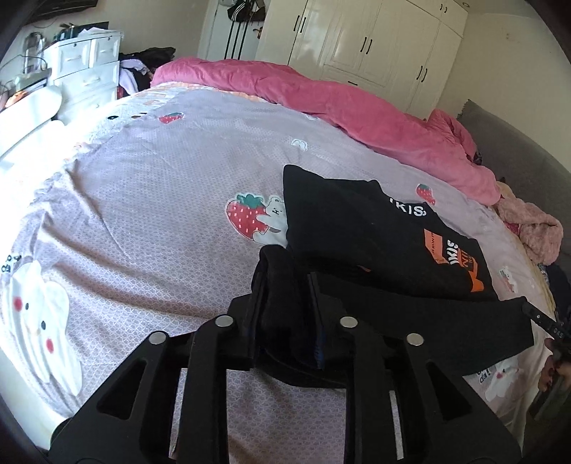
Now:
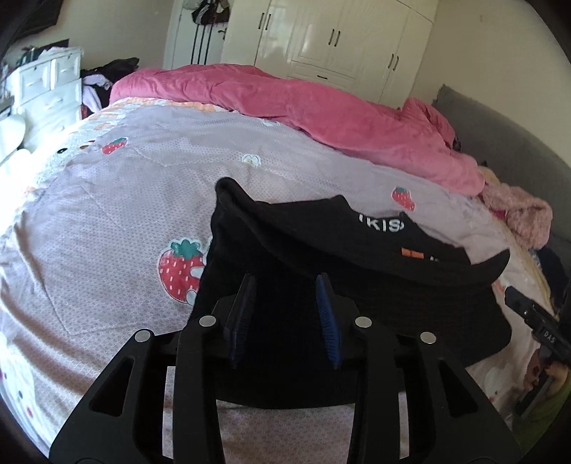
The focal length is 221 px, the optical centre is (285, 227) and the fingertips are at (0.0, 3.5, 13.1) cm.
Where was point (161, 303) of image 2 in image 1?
[230, 238]
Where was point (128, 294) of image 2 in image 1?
[198, 228]
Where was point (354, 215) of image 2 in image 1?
[385, 197]
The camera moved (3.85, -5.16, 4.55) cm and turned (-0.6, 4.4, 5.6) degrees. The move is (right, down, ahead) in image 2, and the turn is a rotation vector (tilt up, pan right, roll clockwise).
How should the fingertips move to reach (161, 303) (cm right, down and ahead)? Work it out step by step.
Match in image 1: (230, 238)
Lens distortion: too large to triangulate
Depth ≈ 15.9 cm
Right of the camera ≈ -10.6 cm
Down from the camera ≈ 6.5 cm
Offset = (right, down, depth) - fingertips = (-10.6, 6.5, 15.9) - (0.0, 3.5, 13.1) = (-10.6, 3.0, 2.8) cm
Between the fingers? no
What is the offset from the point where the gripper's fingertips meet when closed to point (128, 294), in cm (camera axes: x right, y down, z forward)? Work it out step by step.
Match in image 1: (198, 228)
Lens distortion: too large to triangulate
Depth ≈ 15.2 cm
Right of the camera ≈ -13.9 cm
Down from the camera ≈ 5.9 cm
Offset = (right, down, depth) - fingertips = (-13.9, 5.9, 15.2) - (0.0, 3.5, 13.1) = (-13.9, 2.4, 2.1) cm
Between the fingers? no
